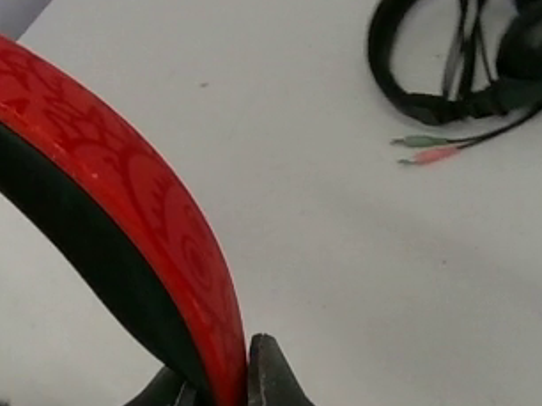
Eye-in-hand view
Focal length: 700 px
**From the camera, how far is the spot at pixel [216, 78]? No need to be exact. Tell me briefly.**
The depth is 28 in.

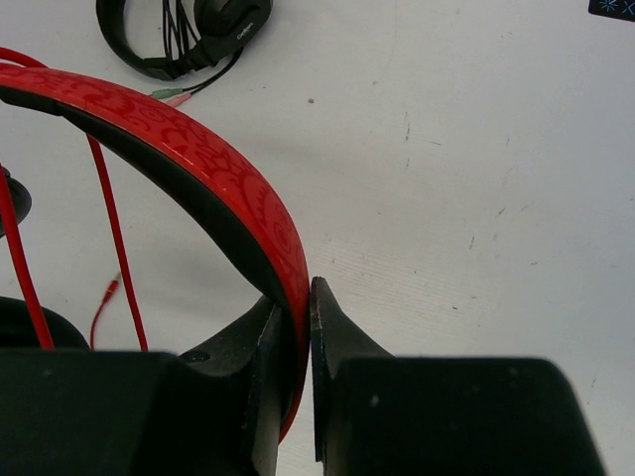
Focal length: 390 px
**From the camera, how far is the spot at pixel [538, 200]? No need to be exact. Tell me briefly.**
The depth is 16 in.

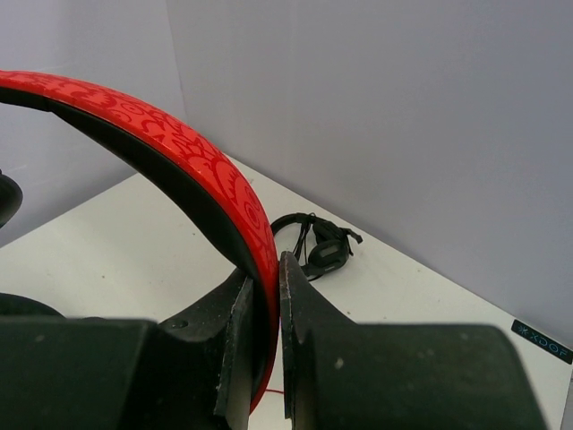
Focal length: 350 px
**From the camera, how far is the spot at pixel [439, 219]? No need to be exact. Tell me briefly.**
The depth is 29 in.

